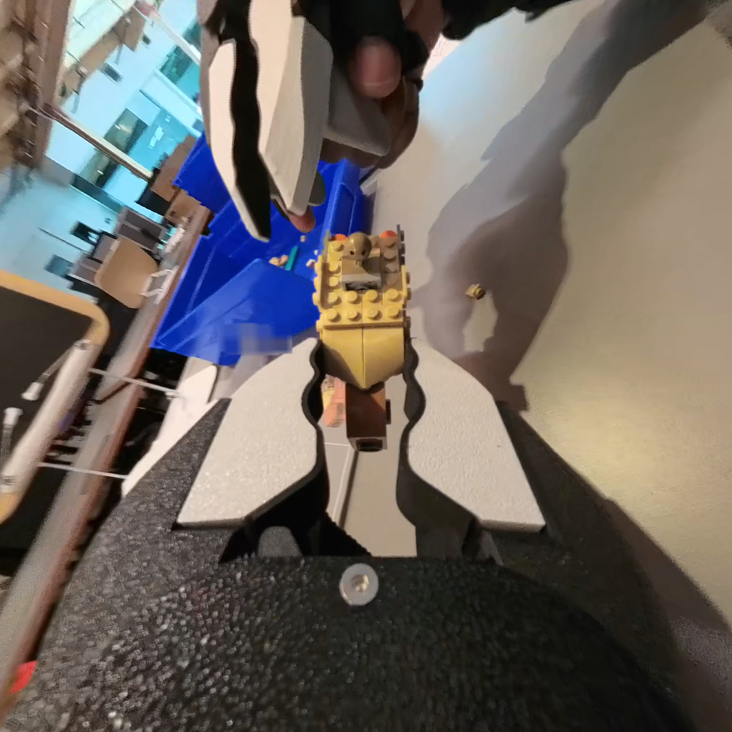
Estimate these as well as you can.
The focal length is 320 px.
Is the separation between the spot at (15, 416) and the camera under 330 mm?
No.

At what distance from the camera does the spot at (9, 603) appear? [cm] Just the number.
144.4

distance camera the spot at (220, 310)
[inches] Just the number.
13.0

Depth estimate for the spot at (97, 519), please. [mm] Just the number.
1416

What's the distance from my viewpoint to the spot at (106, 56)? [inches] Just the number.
184.1

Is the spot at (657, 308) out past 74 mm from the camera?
Yes.

